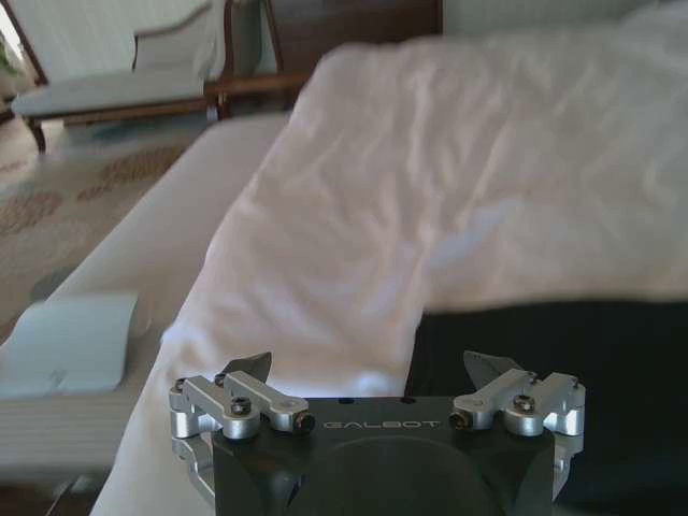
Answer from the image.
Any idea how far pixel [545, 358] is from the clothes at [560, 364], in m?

The distance is about 0.011 m.

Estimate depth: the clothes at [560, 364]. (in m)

Depth: 0.309 m.

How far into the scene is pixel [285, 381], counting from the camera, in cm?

About 34.0 cm from the camera.

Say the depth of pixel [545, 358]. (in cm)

That's 31.4 cm.

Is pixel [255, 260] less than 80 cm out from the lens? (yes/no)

Yes

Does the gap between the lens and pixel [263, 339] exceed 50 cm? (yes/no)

No

